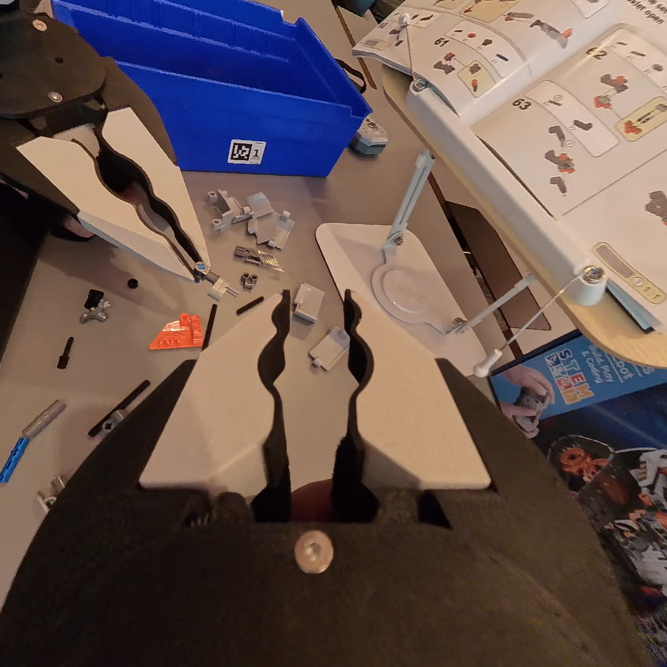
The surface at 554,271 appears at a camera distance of 22 cm.
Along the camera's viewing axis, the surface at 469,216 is 58 cm out.
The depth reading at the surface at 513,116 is 24 cm.
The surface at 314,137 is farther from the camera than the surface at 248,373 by 29 cm.
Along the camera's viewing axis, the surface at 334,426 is 28 cm out.
